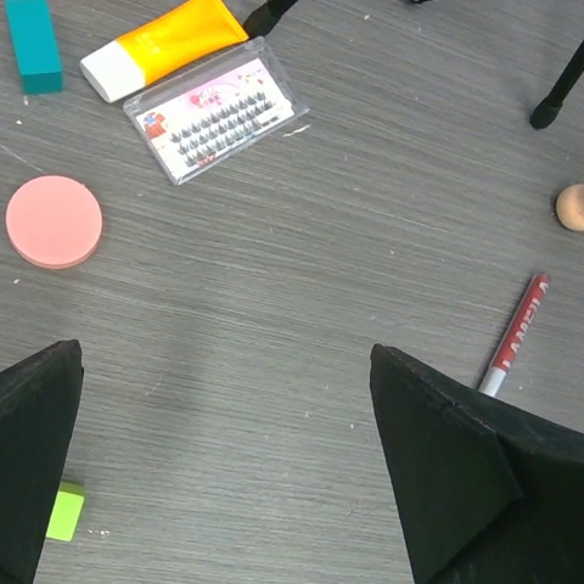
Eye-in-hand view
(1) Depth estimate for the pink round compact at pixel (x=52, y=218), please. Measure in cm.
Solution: Around 31.0 cm
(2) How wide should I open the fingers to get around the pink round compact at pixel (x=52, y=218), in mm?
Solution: Around 54 mm
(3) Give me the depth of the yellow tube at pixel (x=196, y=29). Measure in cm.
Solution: Around 35.8 cm
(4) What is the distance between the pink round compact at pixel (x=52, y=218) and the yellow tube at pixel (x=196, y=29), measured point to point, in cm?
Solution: Around 16.6 cm
